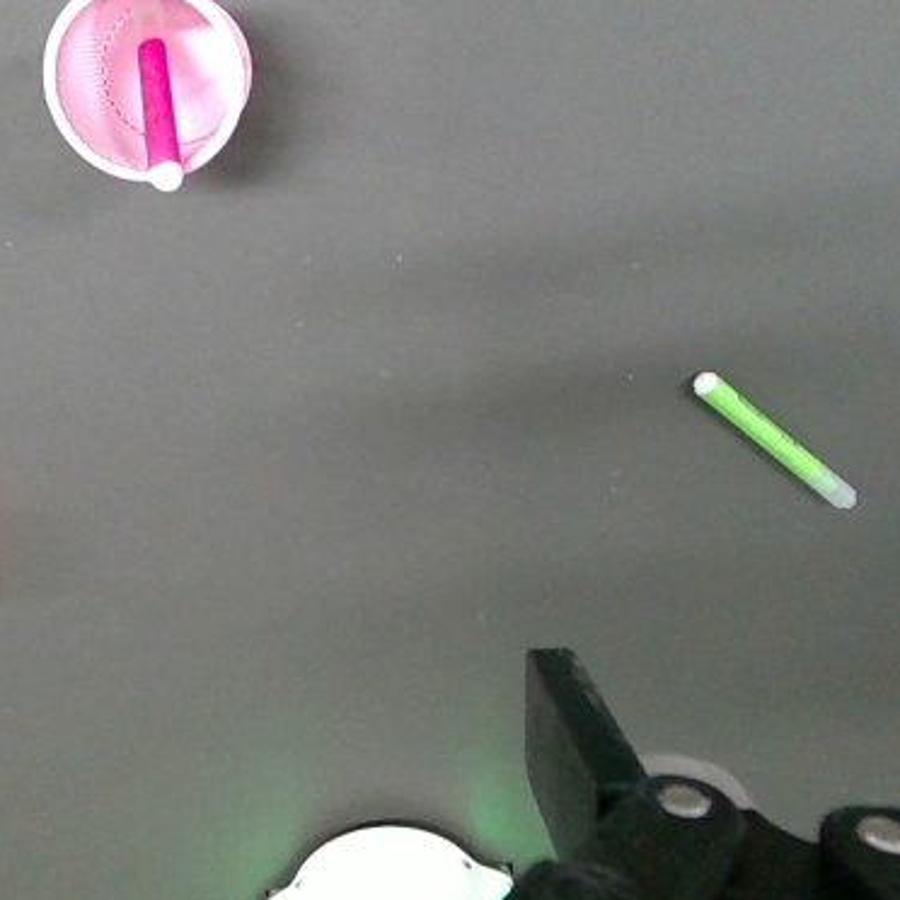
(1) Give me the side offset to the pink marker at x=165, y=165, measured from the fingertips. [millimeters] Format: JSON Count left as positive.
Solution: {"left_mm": 56}
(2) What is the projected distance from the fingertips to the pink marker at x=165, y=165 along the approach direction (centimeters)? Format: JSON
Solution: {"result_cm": 26.0}
